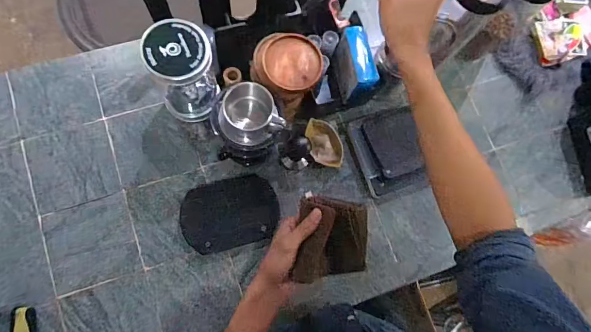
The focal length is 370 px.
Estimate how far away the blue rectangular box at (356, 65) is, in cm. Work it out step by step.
Edge pixels: (345, 28), (366, 95)
Real size ~ 13.7 cm
Apparent size = sqrt((366 - 345)**2 + (95 - 28)**2) = 70 px
Depth = focal length * real size / apparent size = 370 * 13.7 / 70 = 72.4 cm
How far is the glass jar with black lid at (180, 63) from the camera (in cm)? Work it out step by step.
Edge pixels: (160, 20), (207, 118)
Real size ~ 16.3 cm
Apparent size = sqrt((207 - 160)**2 + (118 - 20)**2) = 109 px
Depth = focal length * real size / apparent size = 370 * 16.3 / 109 = 55.3 cm
